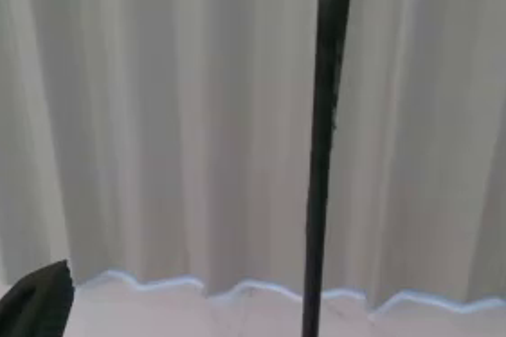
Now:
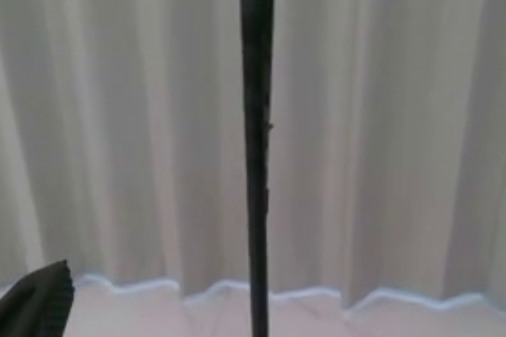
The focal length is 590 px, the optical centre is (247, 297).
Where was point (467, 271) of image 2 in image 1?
[490, 276]
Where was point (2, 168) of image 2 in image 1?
[32, 161]
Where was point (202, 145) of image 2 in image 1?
[235, 144]
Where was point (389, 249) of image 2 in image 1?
[415, 253]
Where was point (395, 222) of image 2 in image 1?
[422, 226]
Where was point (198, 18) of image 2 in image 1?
[239, 18]
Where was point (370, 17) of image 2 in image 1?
[410, 23]
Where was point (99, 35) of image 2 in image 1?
[139, 31]
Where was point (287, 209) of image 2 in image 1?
hidden
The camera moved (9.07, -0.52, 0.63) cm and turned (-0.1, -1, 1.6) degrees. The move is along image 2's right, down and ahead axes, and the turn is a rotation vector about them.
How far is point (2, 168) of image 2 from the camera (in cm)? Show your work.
In image 1: (32, 161)
Lens distortion: small
Corrected for the turn = (32, 161) rotated by (0.1, 1, -1.6) degrees = (40, 167)
Disparity in x = 40 − 2 = 38 px
Pixels from centre = 40 − 247 = -207 px
Depth = (focal length × move right − pixels from centre × move ahead) ÷ disparity = (590 × 9.07 − (-207) × 0.63) ÷ 38 = (5351.3 − (-130.41)) ÷ 38 = 5481.71 ÷ 38 = 144.3 cm
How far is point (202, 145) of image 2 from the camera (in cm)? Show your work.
In image 1: (235, 144)
Lens distortion: small
Corrected for the turn = (235, 144) rotated by (0.1, 1, -1.6) degrees = (241, 143)
Disparity in x = 241 − 202 = 39 px
Pixels from centre = 241 − 247 = -6 px
Depth = (focal length × move right − pixels from centre × move ahead) ÷ disparity = (590 × 9.07 − (-6) × 0.63) ÷ 39 = (5351.3 − (-3.78)) ÷ 39 = 5355.08 ÷ 39 = 137.3 cm
